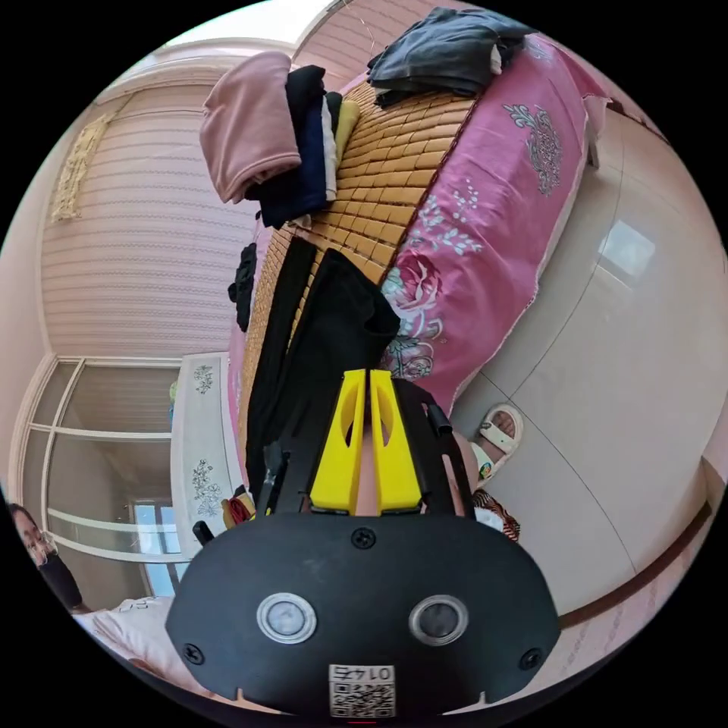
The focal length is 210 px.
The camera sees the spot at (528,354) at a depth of 563 millimetres.
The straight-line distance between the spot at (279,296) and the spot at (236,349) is 1390 millimetres.
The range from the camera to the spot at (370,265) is 260 millimetres.
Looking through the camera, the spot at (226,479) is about 1317 millimetres away.
